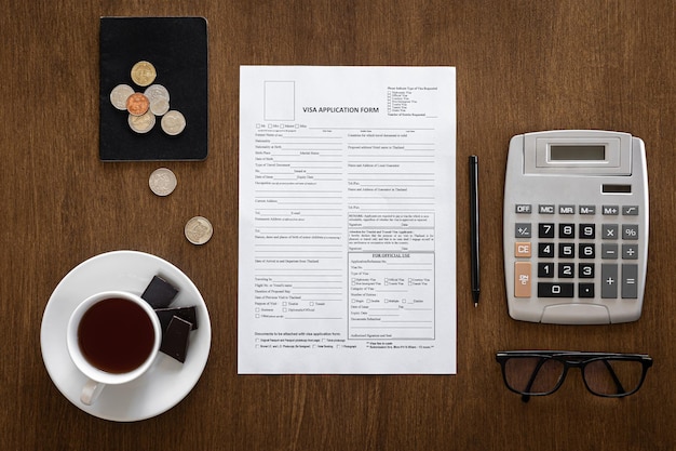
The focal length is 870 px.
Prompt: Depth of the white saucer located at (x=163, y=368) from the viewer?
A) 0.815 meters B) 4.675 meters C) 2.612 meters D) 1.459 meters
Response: A)

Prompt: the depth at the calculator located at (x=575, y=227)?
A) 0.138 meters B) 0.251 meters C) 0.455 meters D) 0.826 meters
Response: D)

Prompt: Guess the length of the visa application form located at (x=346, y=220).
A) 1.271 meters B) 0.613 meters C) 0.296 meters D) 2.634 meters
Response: C)

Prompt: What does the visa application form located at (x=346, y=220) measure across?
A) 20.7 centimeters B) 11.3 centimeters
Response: A)

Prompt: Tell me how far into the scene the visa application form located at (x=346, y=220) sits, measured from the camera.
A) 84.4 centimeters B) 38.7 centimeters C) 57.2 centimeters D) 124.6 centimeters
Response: A)

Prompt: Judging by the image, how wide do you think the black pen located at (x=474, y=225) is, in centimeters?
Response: 0.7 centimeters

